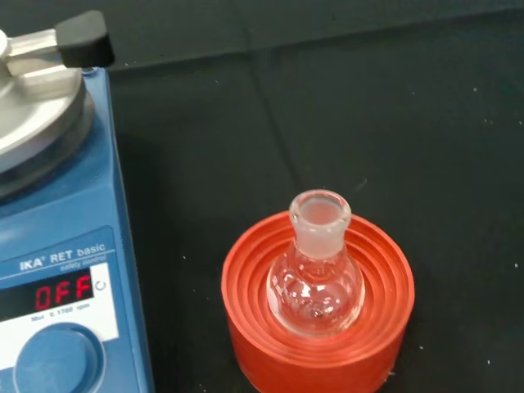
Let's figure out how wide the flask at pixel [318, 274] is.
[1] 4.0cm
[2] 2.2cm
1
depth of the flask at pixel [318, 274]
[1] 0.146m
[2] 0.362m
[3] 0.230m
3
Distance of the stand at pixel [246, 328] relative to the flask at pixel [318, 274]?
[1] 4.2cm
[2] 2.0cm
1
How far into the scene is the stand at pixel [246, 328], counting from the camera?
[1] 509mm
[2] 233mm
2
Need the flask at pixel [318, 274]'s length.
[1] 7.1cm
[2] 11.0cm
1
